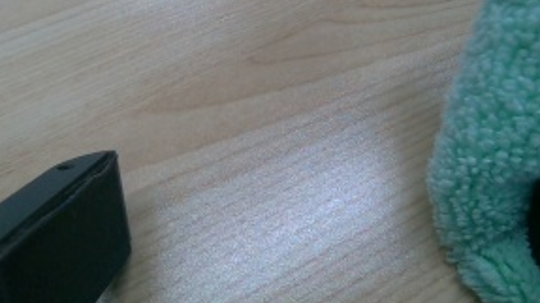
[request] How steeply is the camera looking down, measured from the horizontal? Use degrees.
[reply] 64 deg
